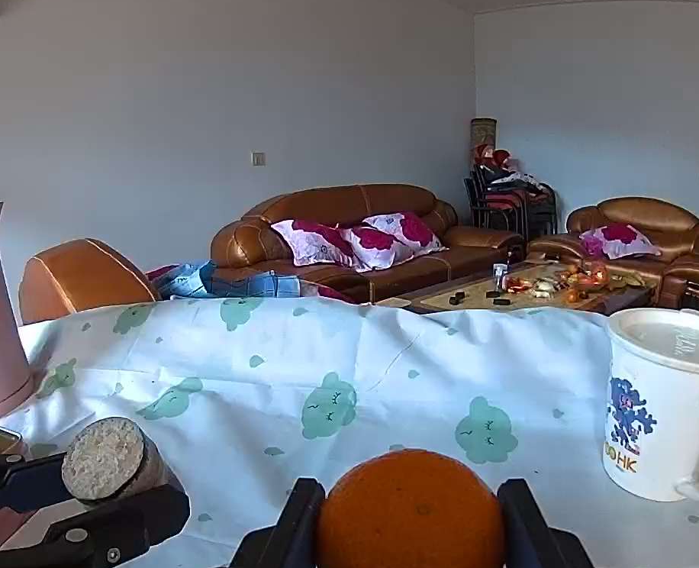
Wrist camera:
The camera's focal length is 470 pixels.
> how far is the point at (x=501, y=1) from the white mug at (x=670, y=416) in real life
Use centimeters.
481.0 centimeters.
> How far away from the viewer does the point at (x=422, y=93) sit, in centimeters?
395.6 centimeters.
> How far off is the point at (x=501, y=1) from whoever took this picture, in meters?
3.831 meters.
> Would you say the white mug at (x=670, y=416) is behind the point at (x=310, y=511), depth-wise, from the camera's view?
Yes.
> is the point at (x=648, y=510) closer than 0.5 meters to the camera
Yes.
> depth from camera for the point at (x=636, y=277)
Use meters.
1.971 meters.
